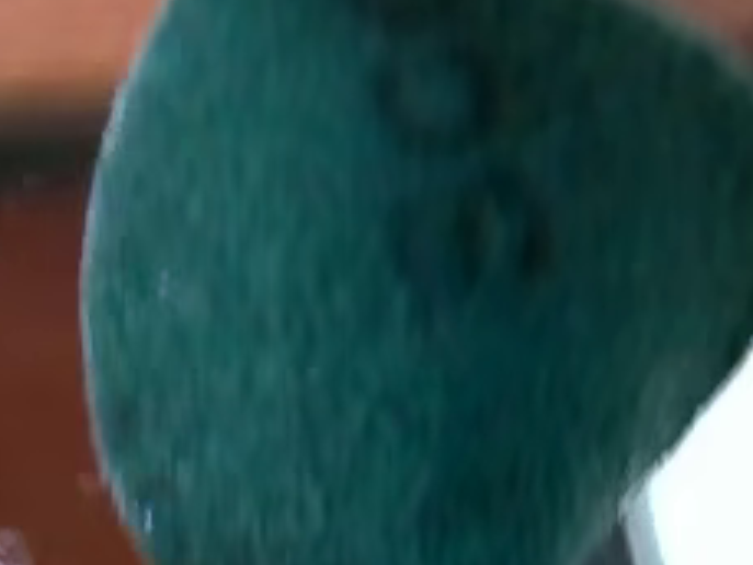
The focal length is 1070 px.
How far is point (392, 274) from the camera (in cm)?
7.2
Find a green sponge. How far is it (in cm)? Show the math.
Location: (468, 208)
Edges: (94, 204), (604, 528)
Apparent size = √((604 - 94)² + (528 - 204)²) = 604 px
Physical size ≈ 4.4 cm
Distance from the camera = focal length · physical size / apparent size = 1070 · 4.4 / 604 = 7.8 cm
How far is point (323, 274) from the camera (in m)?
0.073
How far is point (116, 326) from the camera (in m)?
0.077
